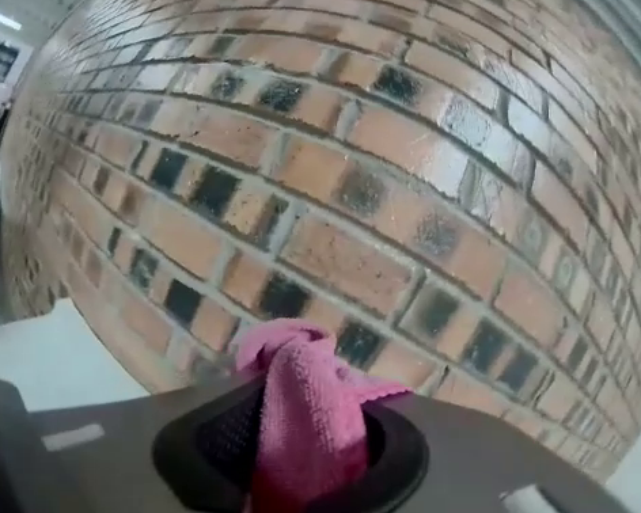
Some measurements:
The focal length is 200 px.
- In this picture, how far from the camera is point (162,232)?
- Roughly 0.190 metres.
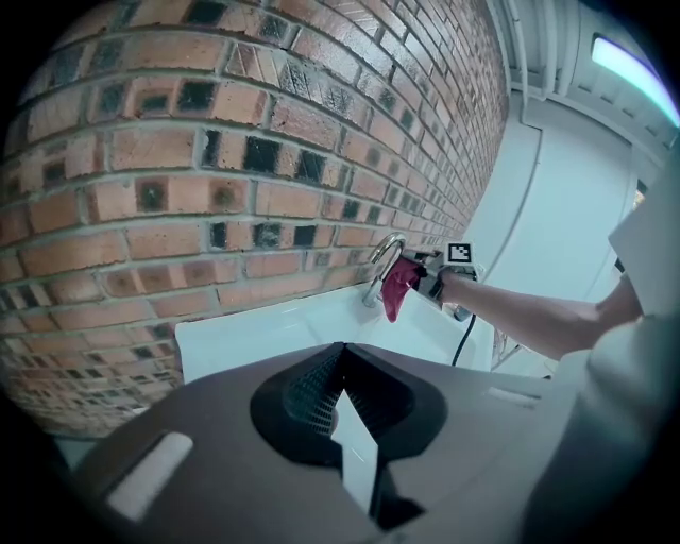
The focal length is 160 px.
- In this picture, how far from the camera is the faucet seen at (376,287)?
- Roughly 0.472 metres.
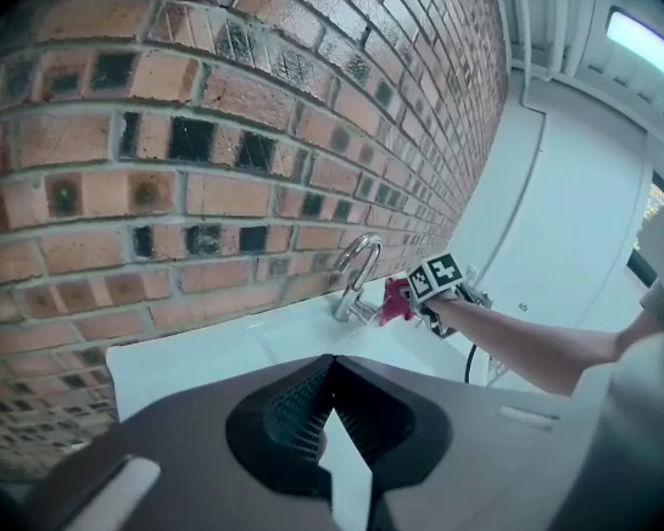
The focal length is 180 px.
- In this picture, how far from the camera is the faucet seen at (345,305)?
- Roughly 0.458 metres.
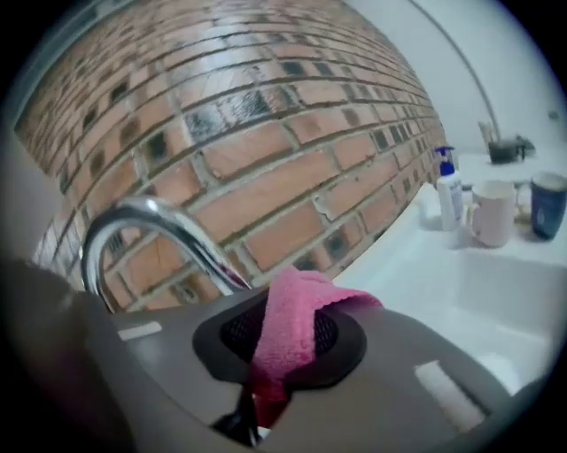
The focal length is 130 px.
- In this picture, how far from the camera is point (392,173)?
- Roughly 0.238 metres.
